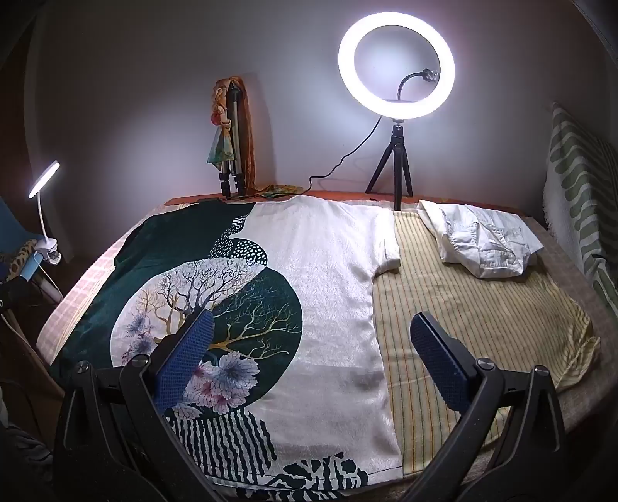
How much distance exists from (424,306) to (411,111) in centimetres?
41.6

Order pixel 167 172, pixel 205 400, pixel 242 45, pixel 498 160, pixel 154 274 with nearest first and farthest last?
pixel 205 400 → pixel 154 274 → pixel 242 45 → pixel 498 160 → pixel 167 172

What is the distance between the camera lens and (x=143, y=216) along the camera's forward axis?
0.78 m

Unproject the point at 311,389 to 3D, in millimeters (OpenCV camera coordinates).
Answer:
(1, 145, 211)

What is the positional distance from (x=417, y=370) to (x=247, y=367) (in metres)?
0.18

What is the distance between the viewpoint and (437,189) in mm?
597

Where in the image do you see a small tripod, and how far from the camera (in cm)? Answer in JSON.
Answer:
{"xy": [398, 154], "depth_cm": 50.3}

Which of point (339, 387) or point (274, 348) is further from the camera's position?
point (274, 348)

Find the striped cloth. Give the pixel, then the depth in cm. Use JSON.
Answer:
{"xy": [464, 309], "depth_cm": 27.4}

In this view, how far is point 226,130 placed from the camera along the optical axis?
1.706 feet

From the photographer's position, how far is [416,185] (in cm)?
60.4

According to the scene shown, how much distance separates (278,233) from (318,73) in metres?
0.40

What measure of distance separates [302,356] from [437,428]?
166mm

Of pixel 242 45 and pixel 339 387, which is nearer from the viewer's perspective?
pixel 339 387

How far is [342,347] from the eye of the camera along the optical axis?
0.25m

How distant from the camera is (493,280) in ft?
1.01

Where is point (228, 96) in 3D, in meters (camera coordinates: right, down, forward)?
(-0.200, -0.365, 0.480)

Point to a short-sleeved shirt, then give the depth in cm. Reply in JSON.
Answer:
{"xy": [328, 278], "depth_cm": 35.0}

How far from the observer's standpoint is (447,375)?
0.226ft

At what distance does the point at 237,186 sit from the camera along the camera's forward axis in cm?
61.8

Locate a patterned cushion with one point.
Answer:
(579, 174)

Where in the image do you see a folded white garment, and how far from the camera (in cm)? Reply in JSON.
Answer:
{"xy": [483, 243], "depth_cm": 34.8}
